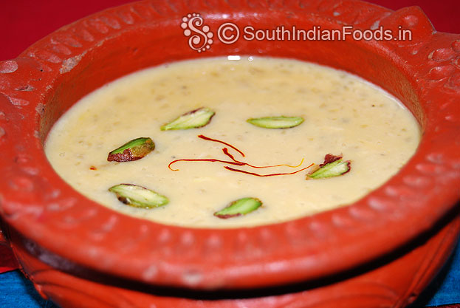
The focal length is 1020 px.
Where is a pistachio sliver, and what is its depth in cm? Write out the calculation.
Location: (138, 196)
Opposite edges: (108, 189), (167, 203)
Apparent size = √((167 - 108)² + (203 - 189)²) = 61 px
Actual size ≈ 1.6 cm
Distance from the camera = focal length · actual size / apparent size = 1020 · 1.6 / 61 = 26.8 cm
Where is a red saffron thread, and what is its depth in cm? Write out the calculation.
Location: (264, 175)
Opposite edges: (224, 167), (314, 164)
Apparent size = √((314 - 224)² + (167 - 164)²) = 90 px
Actual size ≈ 2.4 cm
Distance from the camera = focal length · actual size / apparent size = 1020 · 2.4 / 90 = 27.2 cm
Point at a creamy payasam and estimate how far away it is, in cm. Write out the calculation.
Location: (220, 163)
Opposite edges: (46, 145), (418, 134)
Apparent size = √((418 - 46)² + (145 - 134)²) = 372 px
Actual size ≈ 10.6 cm
Distance from the camera = focal length · actual size / apparent size = 1020 · 10.6 / 372 = 29.1 cm
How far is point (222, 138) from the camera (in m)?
0.292
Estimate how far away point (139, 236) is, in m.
0.233
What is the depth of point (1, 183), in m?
0.246
